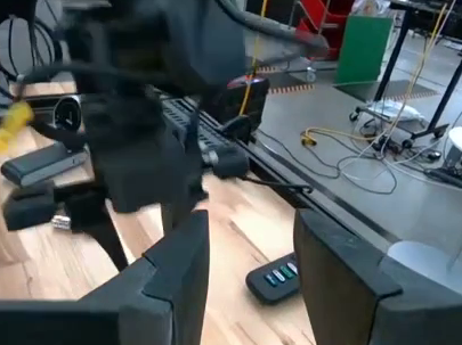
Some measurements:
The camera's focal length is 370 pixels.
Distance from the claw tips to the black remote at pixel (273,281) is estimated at 268 millimeters.
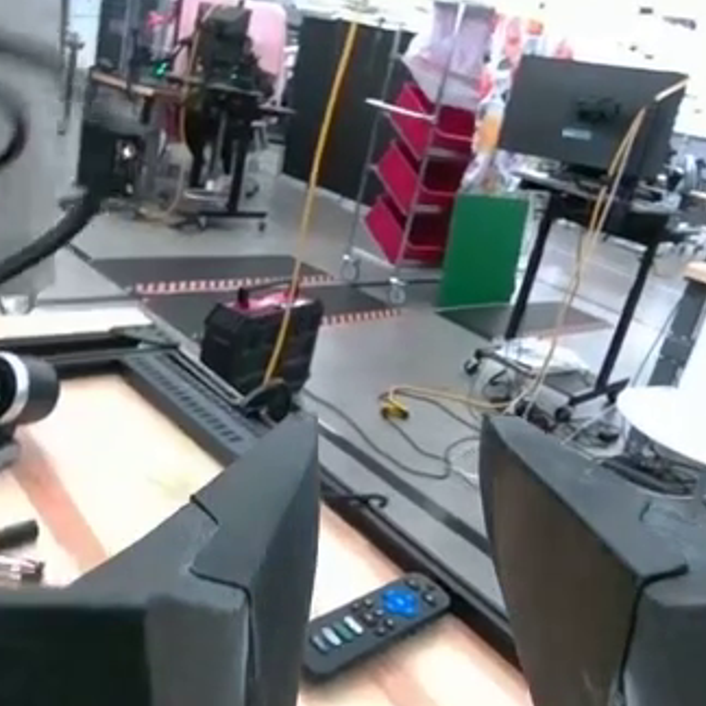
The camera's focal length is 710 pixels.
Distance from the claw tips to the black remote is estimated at 404 millimeters.
